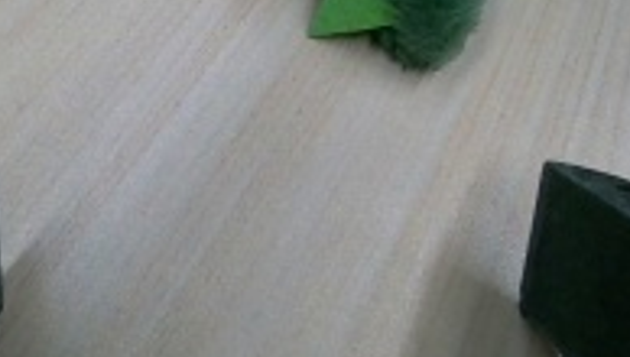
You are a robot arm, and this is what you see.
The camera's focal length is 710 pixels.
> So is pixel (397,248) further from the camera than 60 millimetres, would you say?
yep
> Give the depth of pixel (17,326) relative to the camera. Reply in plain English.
Depth: 98 millimetres.
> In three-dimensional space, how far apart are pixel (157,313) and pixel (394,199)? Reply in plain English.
Close to 42 millimetres.
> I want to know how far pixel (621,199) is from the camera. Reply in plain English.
81 millimetres from the camera.
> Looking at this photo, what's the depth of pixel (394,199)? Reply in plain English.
116 millimetres or so.
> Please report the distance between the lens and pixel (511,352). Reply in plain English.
About 108 millimetres from the camera.
